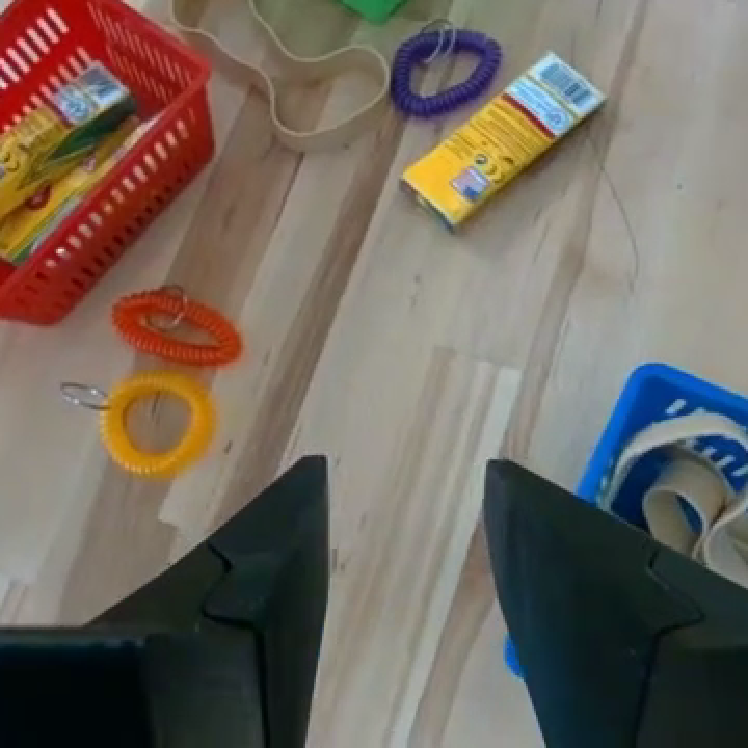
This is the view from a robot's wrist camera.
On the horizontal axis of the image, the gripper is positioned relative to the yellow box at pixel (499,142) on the left.
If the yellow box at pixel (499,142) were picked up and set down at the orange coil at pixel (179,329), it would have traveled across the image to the left.
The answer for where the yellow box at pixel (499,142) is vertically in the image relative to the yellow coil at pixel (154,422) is up.
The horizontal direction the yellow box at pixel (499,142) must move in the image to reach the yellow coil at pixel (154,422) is left.
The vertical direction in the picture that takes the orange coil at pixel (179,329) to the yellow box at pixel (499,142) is up.
